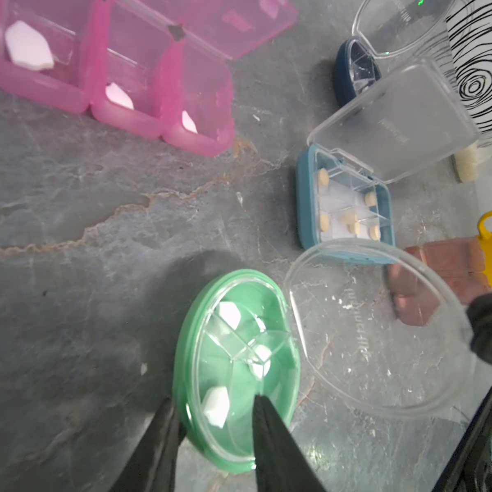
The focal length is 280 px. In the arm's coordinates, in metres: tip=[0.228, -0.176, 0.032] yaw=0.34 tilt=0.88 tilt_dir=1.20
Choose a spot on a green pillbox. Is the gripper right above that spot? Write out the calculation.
Green pillbox: pixel (196, 335)
Spot straight below the gripper: (204, 400)
Error right in the image ≈ -0.002 m
Error up in the image ≈ 0.021 m
Image right, in the arm's axes = (cos(yaw), sin(yaw)) = (cos(0.34), sin(0.34)) = (0.943, 0.333)
Image up, in the arm's axes = (-sin(yaw), cos(yaw)) = (-0.333, 0.943)
Move = error right * image right + error up * image up = -0.002 * (0.943, 0.333) + 0.021 * (-0.333, 0.943) = (-0.009, 0.019) m
Goal = tip + move = (0.228, -0.176) + (-0.009, 0.019) = (0.219, -0.157) m
Length of the move = sqrt((-0.009)^2 + 0.019^2) = 0.021 m
Lined up (within 0.02 m)? 0.021 >= 0.02, so no
